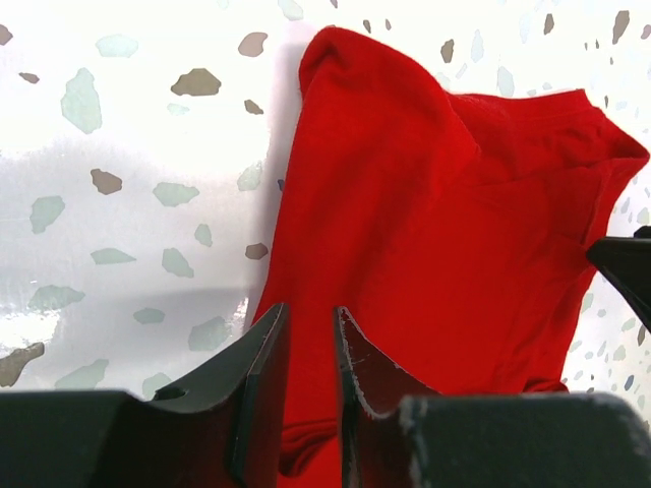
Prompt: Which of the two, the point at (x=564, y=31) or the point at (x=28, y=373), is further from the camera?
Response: point at (x=564, y=31)

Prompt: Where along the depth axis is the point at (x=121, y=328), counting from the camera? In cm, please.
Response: 16.0

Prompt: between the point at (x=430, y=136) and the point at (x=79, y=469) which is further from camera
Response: point at (x=430, y=136)

